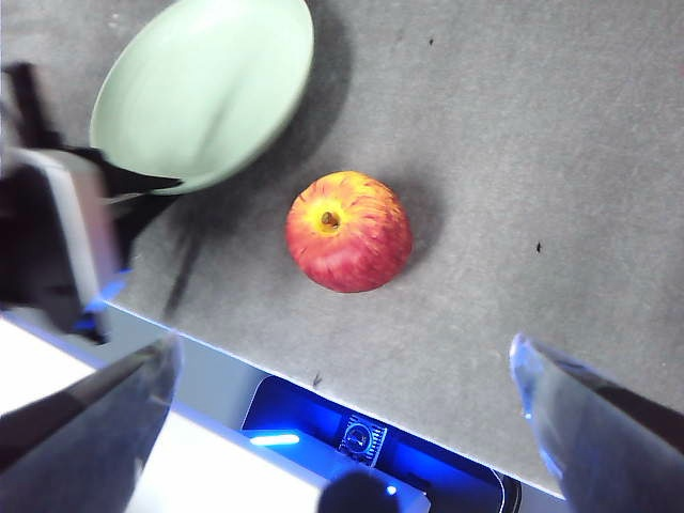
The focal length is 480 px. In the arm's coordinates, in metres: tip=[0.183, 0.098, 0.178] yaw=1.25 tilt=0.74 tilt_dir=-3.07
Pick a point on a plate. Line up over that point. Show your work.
Plate: at (202, 92)
Going straight down, the gripper lands at: (440, 379)
Gap right in the image ~ -0.187 m
Gap up in the image ~ 0.234 m
Image right, in the arm's axes = (cos(yaw), sin(yaw)) = (cos(1.25), sin(1.25)) = (0.315, 0.949)
Image up, in the arm's axes = (-sin(yaw), cos(yaw)) = (-0.949, 0.315)
Move = gap right * image right + gap up * image up = -0.187 * (0.315, 0.949) + 0.234 * (-0.949, 0.315) = (-0.281, -0.104) m
Goal = tip + move = (0.183, 0.098) + (-0.281, -0.104) = (-0.098, -0.006) m
Distance to move = sqrt((-0.281)**2 + (-0.104)**2) = 0.300 m
Lined up to begin with (within 0.02 m)? 0.300 >= 0.02, so no
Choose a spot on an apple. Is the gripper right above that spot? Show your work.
Apple: at (348, 231)
Going straight down, the gripper lands at: (440, 379)
Gap right in the image ~ -0.035 m
Gap up in the image ~ 0.075 m
Image right, in the arm's axes = (cos(yaw), sin(yaw)) = (cos(1.25), sin(1.25)) = (0.315, 0.949)
Image up, in the arm's axes = (-sin(yaw), cos(yaw)) = (-0.949, 0.315)
Move = gap right * image right + gap up * image up = -0.035 * (0.315, 0.949) + 0.075 * (-0.949, 0.315) = (-0.082, -0.010) m
Goal = tip + move = (0.183, 0.098) + (-0.082, -0.010) = (0.101, 0.088) m
Distance to move = sqrt((-0.082)**2 + (-0.010)**2) = 0.083 m
Lined up (within 0.02 m)? 0.083 >= 0.02, so no
